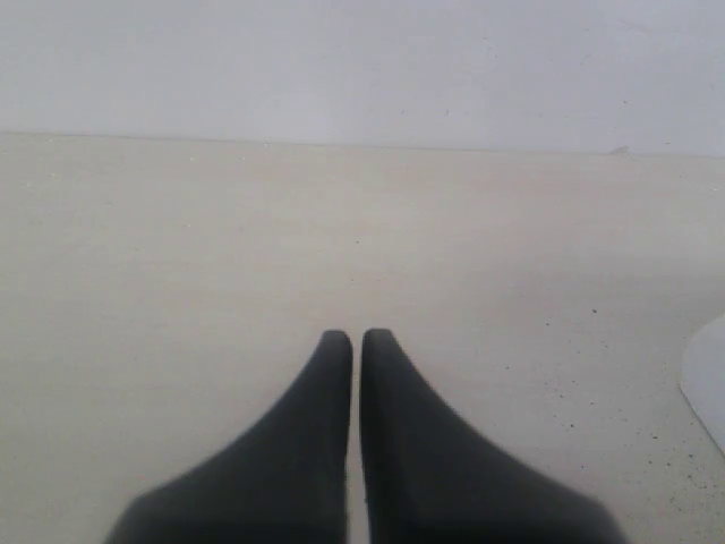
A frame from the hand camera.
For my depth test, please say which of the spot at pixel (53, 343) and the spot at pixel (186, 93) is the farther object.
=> the spot at pixel (186, 93)
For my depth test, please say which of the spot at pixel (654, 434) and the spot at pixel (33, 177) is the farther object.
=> the spot at pixel (33, 177)
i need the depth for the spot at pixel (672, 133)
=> approximately 617 mm
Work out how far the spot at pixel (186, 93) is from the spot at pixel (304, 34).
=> approximately 154 mm
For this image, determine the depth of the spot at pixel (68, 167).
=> approximately 599 mm
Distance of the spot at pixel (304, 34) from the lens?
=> approximately 589 mm
